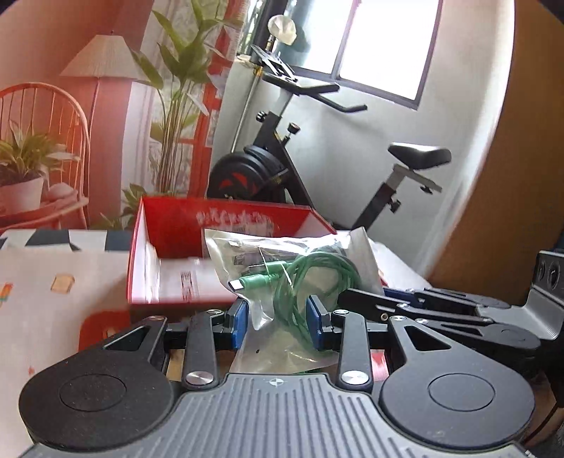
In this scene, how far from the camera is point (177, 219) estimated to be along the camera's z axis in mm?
406

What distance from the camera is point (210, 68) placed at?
757 mm

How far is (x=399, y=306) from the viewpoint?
15.6 cm

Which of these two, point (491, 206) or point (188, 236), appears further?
point (491, 206)

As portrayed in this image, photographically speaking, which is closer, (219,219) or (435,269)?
(219,219)

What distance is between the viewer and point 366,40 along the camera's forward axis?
111.8 centimetres

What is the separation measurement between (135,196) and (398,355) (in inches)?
34.99

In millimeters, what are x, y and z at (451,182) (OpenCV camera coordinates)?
(783, -252, 979)

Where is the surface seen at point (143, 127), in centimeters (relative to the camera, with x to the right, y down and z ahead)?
(-41.1, -33.9, 68.2)

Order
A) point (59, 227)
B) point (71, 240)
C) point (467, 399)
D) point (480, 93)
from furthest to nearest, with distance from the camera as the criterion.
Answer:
1. point (480, 93)
2. point (59, 227)
3. point (71, 240)
4. point (467, 399)

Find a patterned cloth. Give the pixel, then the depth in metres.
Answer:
(53, 282), 0.310 metres

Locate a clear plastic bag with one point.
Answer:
(282, 264)

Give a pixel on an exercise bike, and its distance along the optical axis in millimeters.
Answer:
(283, 154), 1117 millimeters

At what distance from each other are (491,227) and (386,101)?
2.724 ft

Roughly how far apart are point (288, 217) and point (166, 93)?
587mm

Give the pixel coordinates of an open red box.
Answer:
(219, 226)

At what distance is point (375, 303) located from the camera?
6.61 inches

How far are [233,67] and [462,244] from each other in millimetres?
1344

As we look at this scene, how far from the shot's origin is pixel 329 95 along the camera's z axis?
118.6 centimetres

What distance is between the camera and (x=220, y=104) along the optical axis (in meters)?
0.892

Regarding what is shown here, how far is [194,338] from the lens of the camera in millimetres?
81
